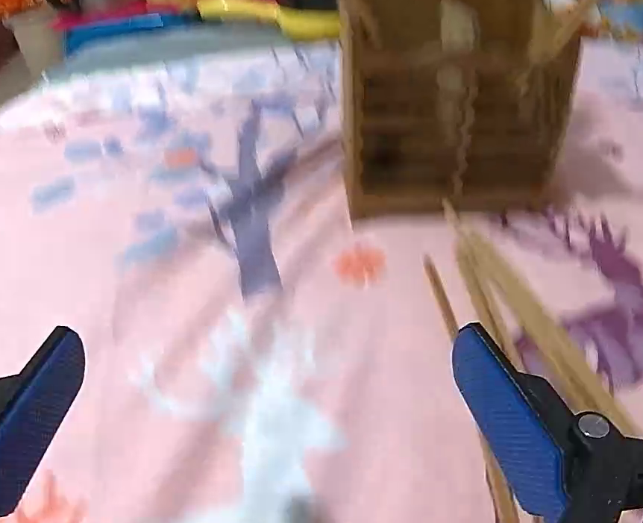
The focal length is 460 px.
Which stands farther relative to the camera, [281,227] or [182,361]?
[281,227]

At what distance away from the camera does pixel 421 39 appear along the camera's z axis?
0.884ft

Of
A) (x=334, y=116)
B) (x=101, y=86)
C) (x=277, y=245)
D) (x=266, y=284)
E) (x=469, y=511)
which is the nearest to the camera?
(x=469, y=511)

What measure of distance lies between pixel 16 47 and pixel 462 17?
7.422ft

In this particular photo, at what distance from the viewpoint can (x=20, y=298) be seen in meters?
0.242

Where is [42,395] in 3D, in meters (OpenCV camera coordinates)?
(-0.059, 0.031, 0.083)

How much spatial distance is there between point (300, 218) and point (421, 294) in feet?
0.314

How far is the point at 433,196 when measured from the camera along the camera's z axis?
288 millimetres

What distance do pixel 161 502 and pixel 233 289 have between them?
0.410 ft

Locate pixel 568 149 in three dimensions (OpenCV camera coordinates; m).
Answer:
(0.221, -0.091, 0.356)

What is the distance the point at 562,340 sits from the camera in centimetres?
22.5

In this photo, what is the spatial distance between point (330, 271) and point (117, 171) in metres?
0.202

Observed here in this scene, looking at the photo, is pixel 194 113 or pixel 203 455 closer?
pixel 203 455

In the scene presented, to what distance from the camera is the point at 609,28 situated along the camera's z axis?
0.563 metres

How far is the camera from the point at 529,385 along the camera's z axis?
3.49 inches

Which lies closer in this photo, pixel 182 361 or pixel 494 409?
pixel 494 409

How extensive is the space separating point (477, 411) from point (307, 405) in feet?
0.375

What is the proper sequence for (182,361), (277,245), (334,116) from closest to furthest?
(182,361), (277,245), (334,116)

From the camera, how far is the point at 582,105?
41.6 centimetres

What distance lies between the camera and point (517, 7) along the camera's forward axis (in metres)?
0.256

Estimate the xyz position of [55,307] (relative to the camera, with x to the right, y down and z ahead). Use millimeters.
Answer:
(-155, 32, 239)

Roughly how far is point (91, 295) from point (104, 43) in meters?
0.608

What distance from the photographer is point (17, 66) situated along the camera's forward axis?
1635 mm
